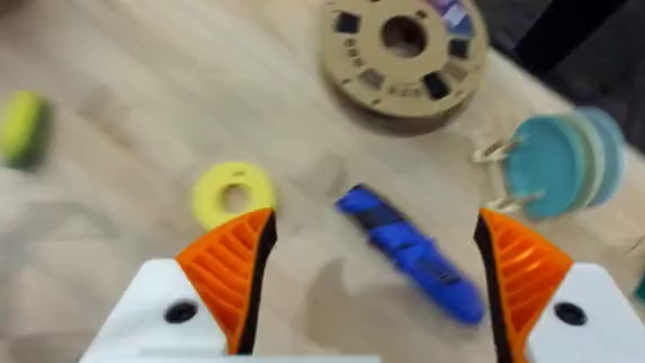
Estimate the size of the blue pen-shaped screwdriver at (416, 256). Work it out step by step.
Physical size ≈ 20.4 cm
Endpoints: (346, 192), (482, 317)
Apparent size = √((482 − 346)² + (317 − 192)²) = 185 px
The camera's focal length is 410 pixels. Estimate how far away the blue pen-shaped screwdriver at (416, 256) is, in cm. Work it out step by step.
Depth = focal length × physical size ÷ apparent size = 410 × 20.4 ÷ 185 = 45.2 cm
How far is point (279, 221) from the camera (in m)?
0.487
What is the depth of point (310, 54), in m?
0.532
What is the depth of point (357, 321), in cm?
47.4
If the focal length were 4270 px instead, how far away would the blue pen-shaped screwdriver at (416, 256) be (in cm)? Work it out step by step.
Depth = focal length × physical size ÷ apparent size = 4270 × 20.4 ÷ 185 = 470.9 cm
